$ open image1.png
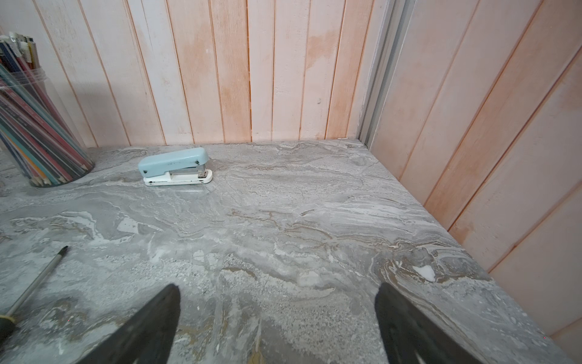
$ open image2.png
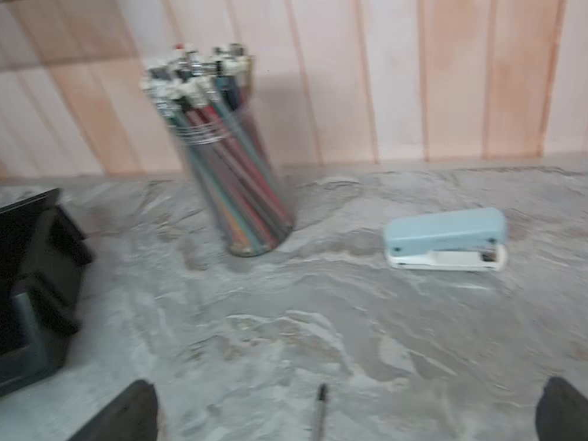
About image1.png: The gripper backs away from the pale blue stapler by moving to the right.
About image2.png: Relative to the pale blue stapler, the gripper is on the left.
